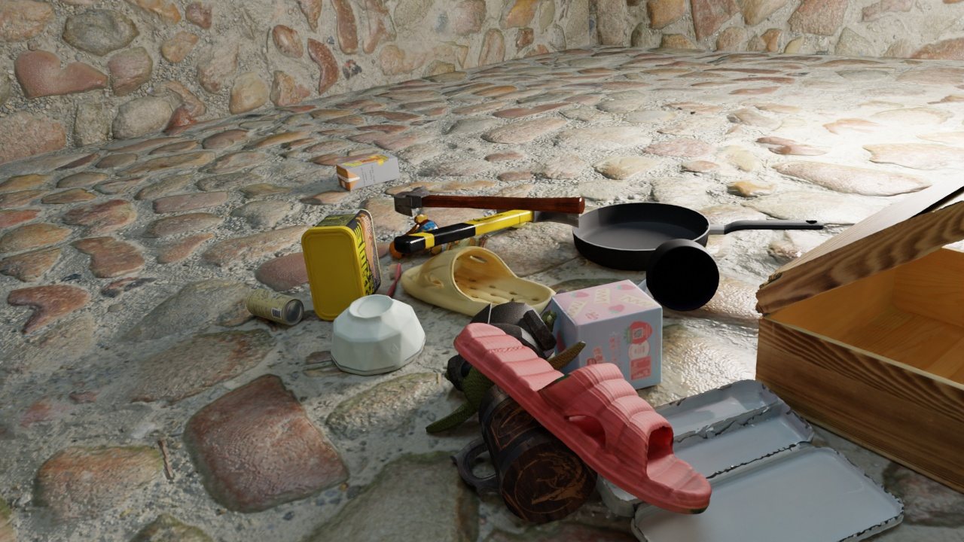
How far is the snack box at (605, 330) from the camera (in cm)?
73.5
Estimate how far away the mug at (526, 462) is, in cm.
60.1
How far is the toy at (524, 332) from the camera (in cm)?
71.6
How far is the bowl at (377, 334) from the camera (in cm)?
83.8
